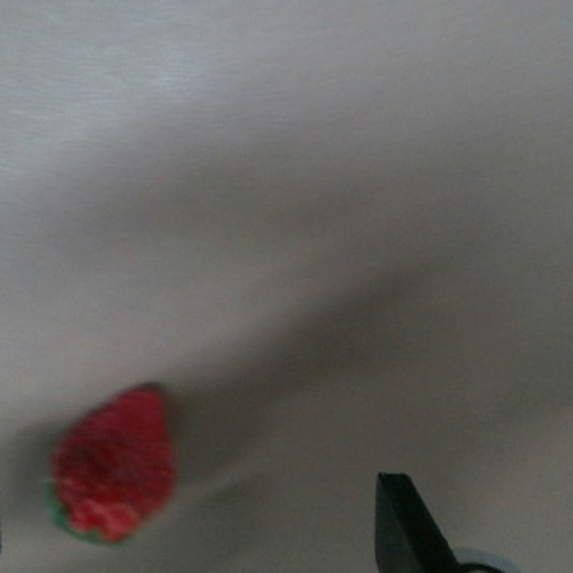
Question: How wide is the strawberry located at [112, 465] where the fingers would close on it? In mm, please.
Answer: 31 mm

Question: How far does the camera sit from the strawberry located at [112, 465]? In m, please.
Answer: 0.155 m

